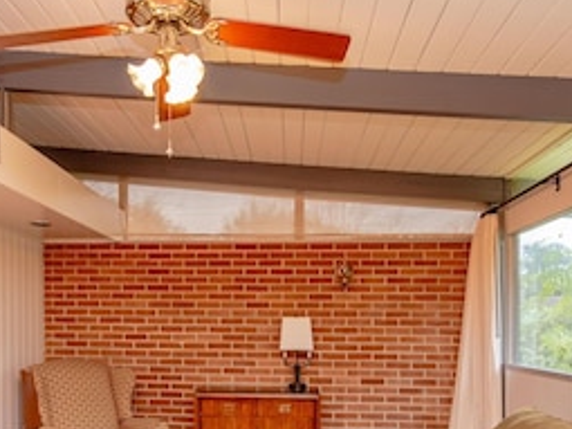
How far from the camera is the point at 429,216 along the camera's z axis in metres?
5.52

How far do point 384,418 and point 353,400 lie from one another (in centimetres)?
31

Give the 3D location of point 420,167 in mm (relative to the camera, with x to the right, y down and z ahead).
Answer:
(1073, -349, 5104)

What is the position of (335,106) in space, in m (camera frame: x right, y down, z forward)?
(0.26, -0.52, 3.34)

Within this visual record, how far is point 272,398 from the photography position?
4790mm

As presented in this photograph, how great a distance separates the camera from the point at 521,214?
15.6ft

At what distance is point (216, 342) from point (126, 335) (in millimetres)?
768

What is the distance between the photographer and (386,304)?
5.41m

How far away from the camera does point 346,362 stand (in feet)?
17.6

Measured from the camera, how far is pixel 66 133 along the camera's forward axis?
512 centimetres

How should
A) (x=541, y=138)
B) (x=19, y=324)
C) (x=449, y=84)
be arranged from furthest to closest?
(x=19, y=324)
(x=541, y=138)
(x=449, y=84)

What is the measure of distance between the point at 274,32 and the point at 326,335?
11.8ft

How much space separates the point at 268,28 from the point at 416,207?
11.8 ft

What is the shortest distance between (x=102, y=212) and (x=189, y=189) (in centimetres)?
83

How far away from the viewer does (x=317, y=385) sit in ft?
17.5

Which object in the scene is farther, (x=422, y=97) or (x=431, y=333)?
(x=431, y=333)

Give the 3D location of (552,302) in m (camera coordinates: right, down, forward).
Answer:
(1.87, 0.61, 4.32)

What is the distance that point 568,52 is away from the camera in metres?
2.87

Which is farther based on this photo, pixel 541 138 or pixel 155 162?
pixel 155 162

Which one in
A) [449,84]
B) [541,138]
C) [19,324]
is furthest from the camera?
[19,324]

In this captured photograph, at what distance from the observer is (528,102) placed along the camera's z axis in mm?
3184

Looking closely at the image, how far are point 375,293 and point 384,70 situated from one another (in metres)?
2.58

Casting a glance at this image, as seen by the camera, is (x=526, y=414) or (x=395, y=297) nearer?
(x=526, y=414)
